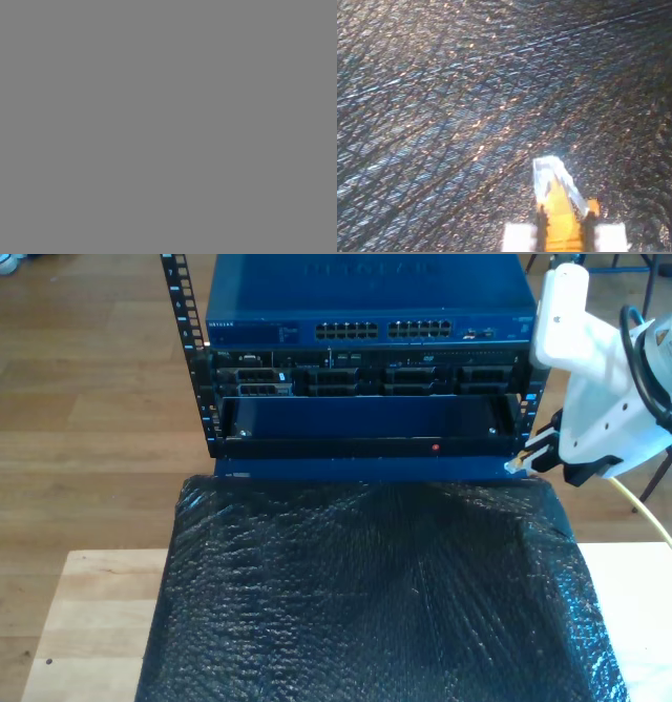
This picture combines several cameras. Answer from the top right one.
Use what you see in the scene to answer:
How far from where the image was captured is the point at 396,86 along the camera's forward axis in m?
0.391

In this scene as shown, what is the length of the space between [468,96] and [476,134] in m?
0.024

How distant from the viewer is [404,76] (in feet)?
1.288

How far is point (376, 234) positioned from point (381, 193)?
2.4 cm

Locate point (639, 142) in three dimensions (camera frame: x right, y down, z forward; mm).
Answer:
(88, 11, 410)

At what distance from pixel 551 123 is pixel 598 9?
0.083m

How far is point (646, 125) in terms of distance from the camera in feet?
1.353

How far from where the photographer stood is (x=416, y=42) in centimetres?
39.5

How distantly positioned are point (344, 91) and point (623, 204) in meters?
0.184

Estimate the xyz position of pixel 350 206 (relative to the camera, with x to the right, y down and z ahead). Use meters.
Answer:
(-0.088, 0.046, 0.382)

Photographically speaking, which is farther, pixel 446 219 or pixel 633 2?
pixel 633 2

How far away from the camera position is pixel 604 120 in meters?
0.409

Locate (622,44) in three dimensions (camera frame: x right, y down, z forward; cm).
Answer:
(7.9, -5.5, 41.7)

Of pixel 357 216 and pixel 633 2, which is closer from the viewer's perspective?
pixel 357 216

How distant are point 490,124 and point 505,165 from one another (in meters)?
0.027

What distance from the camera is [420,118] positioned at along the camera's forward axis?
39.2cm

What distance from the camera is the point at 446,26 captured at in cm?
39.8

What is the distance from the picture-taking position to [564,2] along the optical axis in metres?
0.412

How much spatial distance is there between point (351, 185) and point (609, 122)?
163 mm

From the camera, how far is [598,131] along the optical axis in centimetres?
40.8
